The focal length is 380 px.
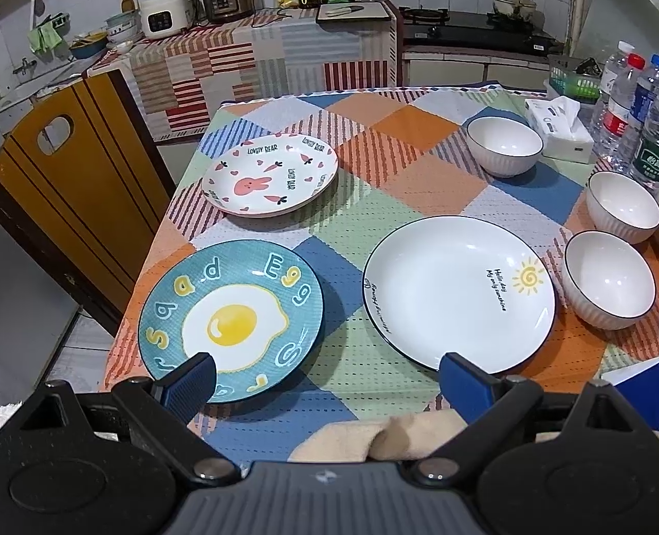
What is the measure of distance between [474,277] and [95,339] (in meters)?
1.424

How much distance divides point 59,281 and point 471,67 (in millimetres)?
1544

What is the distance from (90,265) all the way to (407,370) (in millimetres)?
555

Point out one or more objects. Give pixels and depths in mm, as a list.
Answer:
- pink rabbit plate (270, 174): 561 mm
- blue egg plate (231, 320): 393 mm
- towel (369, 439): 244 mm
- large white sun plate (459, 293): 389 mm
- wooden chair (62, 182): 534 mm

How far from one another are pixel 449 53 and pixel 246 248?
132.5cm

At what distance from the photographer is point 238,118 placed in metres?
0.723

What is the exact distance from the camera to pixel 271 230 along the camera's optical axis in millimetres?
489

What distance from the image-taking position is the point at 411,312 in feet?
1.245

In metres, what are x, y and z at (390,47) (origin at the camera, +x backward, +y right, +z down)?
(-1.287, 0.239, -0.846)

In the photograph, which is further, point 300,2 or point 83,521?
point 300,2

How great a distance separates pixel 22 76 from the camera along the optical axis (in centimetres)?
155.8

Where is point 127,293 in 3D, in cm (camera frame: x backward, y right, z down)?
(-68.2, -39.8, 5.1)

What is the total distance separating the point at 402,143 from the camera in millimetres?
602

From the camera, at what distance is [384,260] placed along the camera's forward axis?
1.331ft

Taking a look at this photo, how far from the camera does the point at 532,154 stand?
0.459 metres

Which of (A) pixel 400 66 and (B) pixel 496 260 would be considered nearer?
(B) pixel 496 260

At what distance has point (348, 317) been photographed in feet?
1.291

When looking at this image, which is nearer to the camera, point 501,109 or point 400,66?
point 501,109
